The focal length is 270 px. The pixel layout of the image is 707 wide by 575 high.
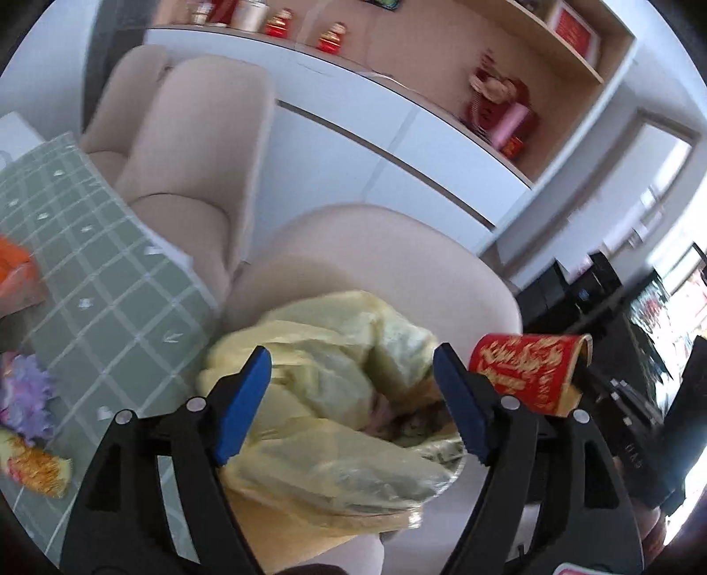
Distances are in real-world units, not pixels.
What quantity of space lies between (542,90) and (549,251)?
6.275 ft

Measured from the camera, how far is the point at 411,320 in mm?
299

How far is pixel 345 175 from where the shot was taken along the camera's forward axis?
828 millimetres

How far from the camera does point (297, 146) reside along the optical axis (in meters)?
0.802

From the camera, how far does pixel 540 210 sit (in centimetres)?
209.5

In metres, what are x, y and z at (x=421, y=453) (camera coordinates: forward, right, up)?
(0.177, 0.055, -0.135)

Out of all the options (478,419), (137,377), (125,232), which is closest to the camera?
(478,419)

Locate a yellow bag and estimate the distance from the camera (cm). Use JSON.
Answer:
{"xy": [327, 390], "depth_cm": 19.4}

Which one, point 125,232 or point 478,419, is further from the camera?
point 125,232

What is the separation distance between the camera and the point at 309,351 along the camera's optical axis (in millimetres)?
197

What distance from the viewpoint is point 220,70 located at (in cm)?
51.3

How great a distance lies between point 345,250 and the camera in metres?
0.258

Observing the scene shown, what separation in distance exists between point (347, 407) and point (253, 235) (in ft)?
3.320

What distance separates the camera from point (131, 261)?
218 mm

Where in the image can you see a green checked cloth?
[100, 266]

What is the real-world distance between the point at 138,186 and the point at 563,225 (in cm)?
286.9

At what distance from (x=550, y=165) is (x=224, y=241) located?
0.998 metres

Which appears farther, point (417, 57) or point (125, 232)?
point (417, 57)

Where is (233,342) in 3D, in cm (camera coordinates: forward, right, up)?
(15.9, -7.5, -3.8)
